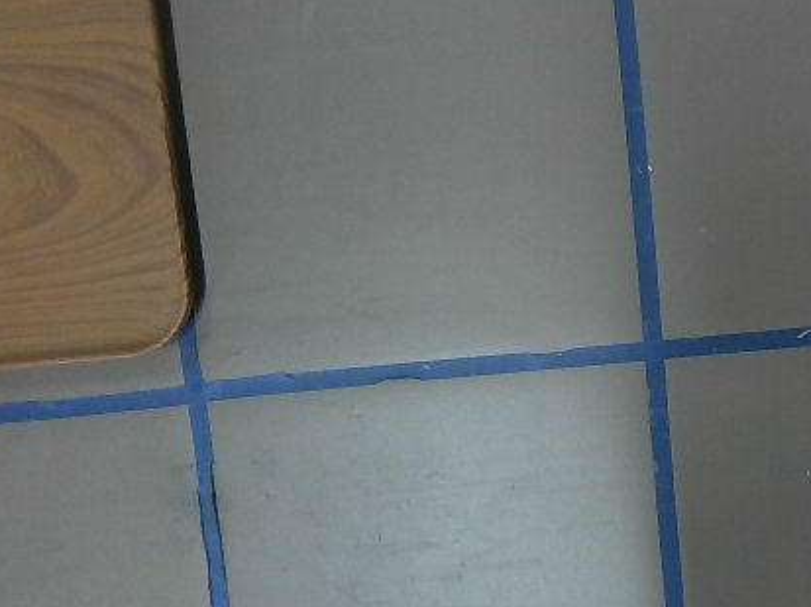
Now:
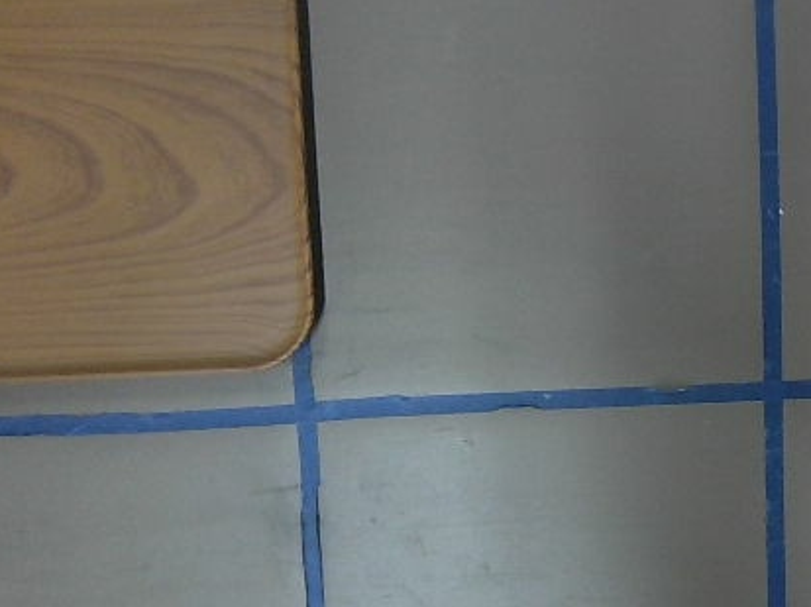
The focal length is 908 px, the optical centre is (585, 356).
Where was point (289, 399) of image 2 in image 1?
[179, 381]
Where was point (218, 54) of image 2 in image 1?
[88, 49]
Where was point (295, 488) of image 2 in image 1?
[190, 467]
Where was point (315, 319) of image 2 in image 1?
[195, 301]
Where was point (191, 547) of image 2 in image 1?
[97, 528]
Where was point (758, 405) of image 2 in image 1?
[640, 366]
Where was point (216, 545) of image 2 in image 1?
[121, 525]
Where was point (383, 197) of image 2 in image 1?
[254, 178]
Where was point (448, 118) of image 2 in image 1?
[311, 96]
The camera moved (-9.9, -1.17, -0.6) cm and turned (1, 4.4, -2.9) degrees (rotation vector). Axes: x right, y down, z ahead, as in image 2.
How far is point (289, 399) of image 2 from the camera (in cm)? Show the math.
Same point in image 1: (179, 381)
Lens distortion: small
Corrected for the turn = (179, 381) rotated by (-1, -4.4, 2.9) degrees = (91, 375)
Parallax in x = 91 - 289 = -198 px
Pixels from centre = 91 - 585 = -494 px
Depth = (focal length · move right - pixels from centre · move ahead) / parallax = (908 · (-9.9) - (-494) · (-0.6)) / (-198) = (-8989.2 - 296.4) / (-198) = -9285.6 / (-198) = 46.9 cm
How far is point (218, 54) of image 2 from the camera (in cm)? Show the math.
Same point in image 1: (88, 49)
Lens distortion: small
Corrected for the turn = (88, 49) rotated by (-1, -4.4, 2.9) degrees = (14, 25)
Parallax in x = 14 - 218 = -204 px
Pixels from centre = 14 - 585 = -571 px
Depth = (focal length · move right - pixels from centre · move ahead) / parallax = (908 · (-9.9) - (-571) · (-0.6)) / (-204) = (-8989.2 - 342.6) / (-204) = -9331.8 / (-204) = 45.7 cm
